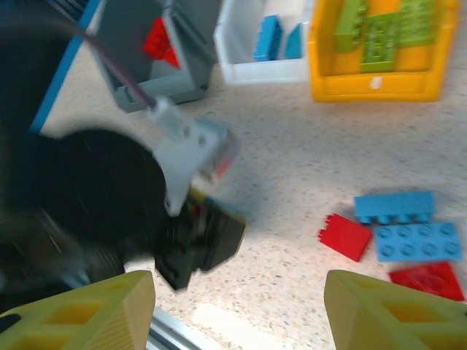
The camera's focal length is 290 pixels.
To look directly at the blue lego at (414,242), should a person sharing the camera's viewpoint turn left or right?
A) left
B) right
B) right
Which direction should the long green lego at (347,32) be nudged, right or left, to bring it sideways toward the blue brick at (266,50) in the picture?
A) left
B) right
A) left
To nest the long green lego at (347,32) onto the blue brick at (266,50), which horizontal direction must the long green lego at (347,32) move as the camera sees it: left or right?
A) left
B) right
A) left
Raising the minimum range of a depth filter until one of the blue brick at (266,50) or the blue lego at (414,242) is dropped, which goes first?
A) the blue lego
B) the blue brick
A) the blue lego
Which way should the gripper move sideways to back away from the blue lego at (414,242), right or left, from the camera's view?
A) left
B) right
A) left
